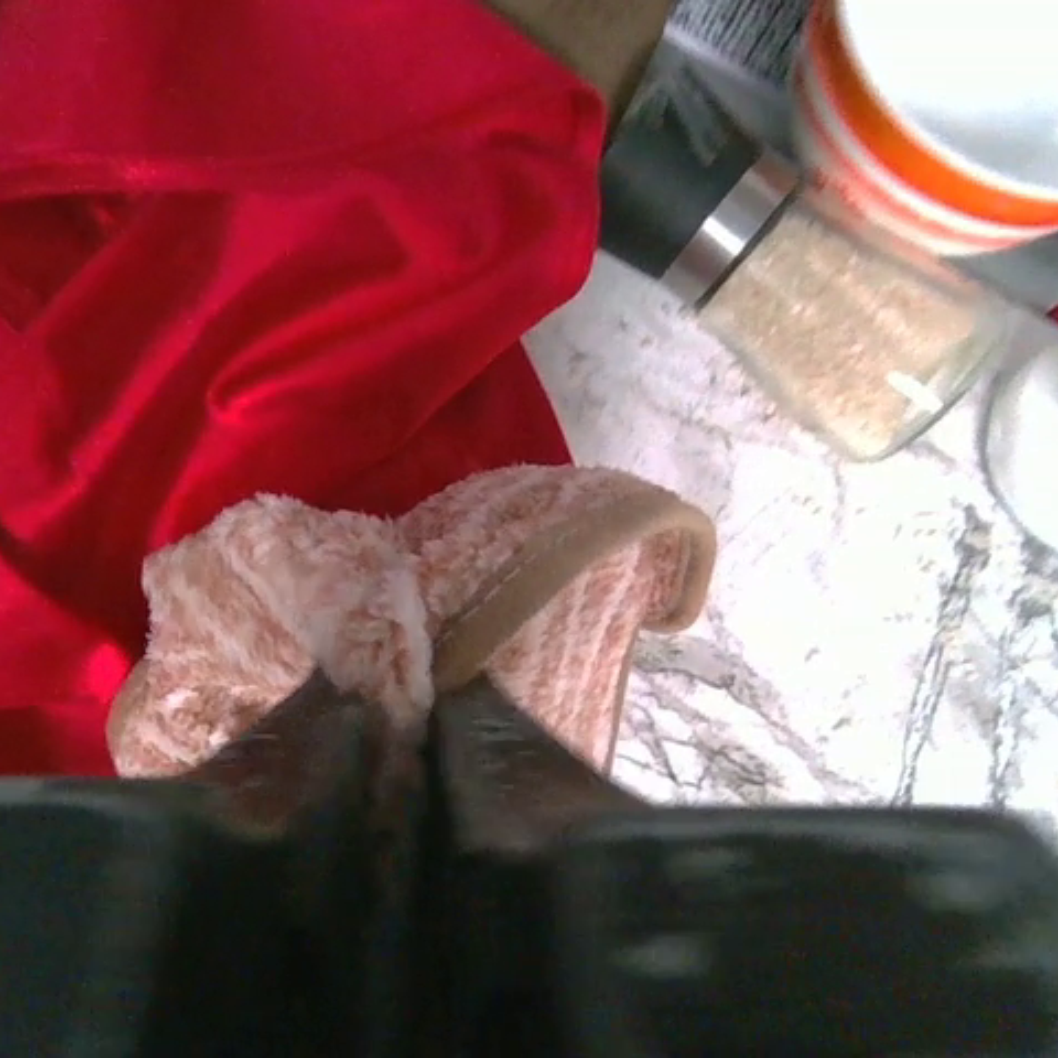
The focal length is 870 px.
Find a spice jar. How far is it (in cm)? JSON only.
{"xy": [836, 309], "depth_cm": 26.8}
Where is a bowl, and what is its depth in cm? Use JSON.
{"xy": [968, 111], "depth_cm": 26.1}
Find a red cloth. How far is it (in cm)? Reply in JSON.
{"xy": [153, 265], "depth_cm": 21.6}
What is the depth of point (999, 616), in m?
0.30
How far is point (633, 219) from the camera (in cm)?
27.5
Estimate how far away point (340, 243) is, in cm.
22.1
